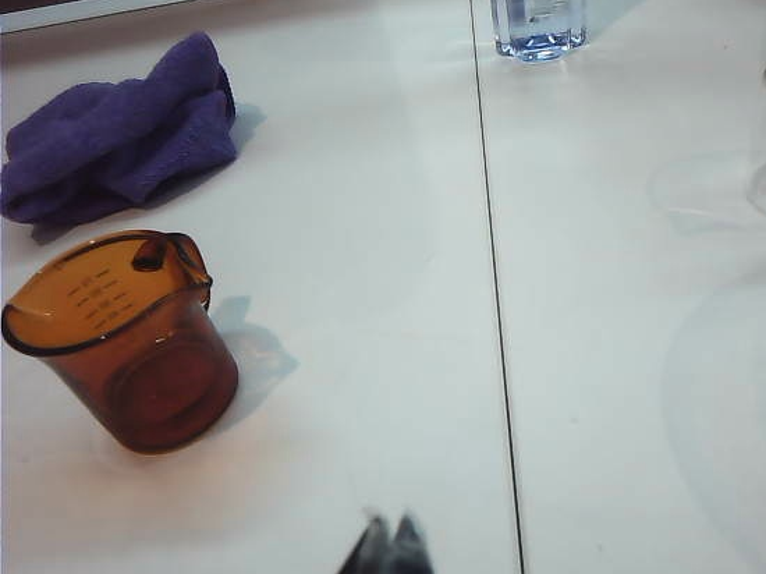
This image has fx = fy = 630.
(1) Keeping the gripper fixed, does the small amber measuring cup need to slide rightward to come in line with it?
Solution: Yes.
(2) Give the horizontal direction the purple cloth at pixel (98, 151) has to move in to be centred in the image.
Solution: Right.
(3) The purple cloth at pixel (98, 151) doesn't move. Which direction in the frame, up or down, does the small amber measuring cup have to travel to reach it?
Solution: Up.
